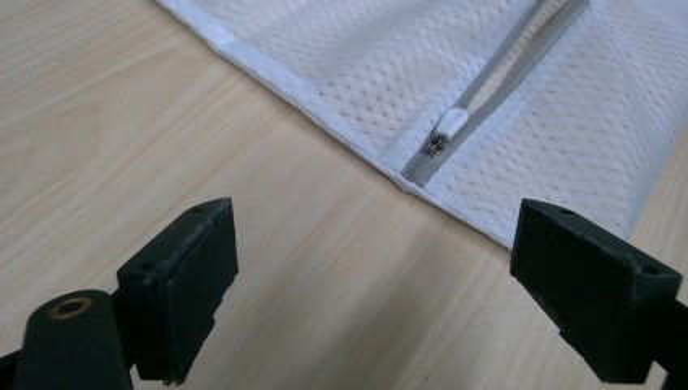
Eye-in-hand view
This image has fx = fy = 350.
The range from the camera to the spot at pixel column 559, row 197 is 0.152 metres.
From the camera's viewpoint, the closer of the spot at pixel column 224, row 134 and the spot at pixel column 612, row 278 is the spot at pixel column 612, row 278.
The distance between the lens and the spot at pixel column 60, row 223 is 0.132 metres.
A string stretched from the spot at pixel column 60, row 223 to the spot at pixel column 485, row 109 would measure 0.188 metres.
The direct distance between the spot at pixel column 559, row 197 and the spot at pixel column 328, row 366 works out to 0.118 metres.
